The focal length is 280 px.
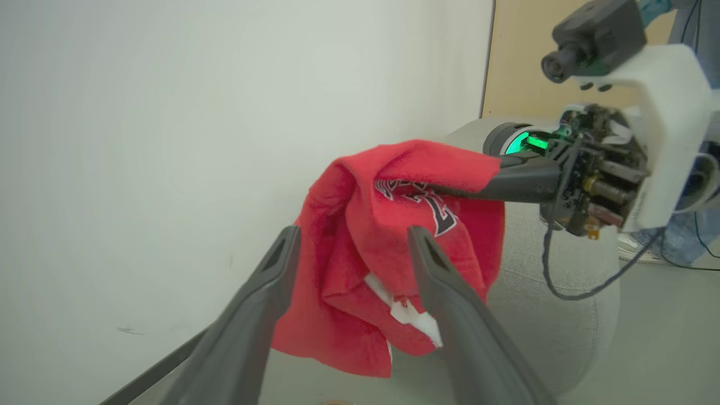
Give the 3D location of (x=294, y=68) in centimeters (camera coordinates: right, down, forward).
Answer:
(-17.7, -39.3, 73.2)

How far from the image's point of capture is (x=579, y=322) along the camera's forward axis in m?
0.395

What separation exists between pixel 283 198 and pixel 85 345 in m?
0.533

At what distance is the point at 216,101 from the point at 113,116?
0.193m

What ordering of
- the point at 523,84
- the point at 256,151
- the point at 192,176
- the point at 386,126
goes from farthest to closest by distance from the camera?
the point at 523,84 > the point at 386,126 > the point at 256,151 > the point at 192,176

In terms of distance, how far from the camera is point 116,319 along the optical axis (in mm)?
555

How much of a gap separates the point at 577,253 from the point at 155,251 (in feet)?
2.607

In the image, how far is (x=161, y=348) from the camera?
64.1cm

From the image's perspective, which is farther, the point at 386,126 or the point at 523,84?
the point at 523,84

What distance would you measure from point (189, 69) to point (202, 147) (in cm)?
15.4

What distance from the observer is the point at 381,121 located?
1048 mm

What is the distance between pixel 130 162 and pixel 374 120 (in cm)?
75.7

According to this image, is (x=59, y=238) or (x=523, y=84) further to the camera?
(x=523, y=84)

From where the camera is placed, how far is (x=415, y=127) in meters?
1.230

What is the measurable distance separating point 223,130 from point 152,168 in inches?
6.64

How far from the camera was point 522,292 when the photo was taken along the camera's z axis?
441 millimetres

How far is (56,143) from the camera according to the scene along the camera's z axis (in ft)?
1.328

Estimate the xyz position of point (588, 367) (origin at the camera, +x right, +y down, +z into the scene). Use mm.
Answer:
(344, 232, 395)

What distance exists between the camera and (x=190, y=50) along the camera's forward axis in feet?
1.651

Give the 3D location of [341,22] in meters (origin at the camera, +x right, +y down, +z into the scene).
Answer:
(-0.056, -0.568, 0.798)

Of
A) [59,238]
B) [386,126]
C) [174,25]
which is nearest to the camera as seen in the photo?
[59,238]

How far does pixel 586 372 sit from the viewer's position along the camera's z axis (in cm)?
39.7

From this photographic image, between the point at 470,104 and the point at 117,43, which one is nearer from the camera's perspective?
the point at 117,43
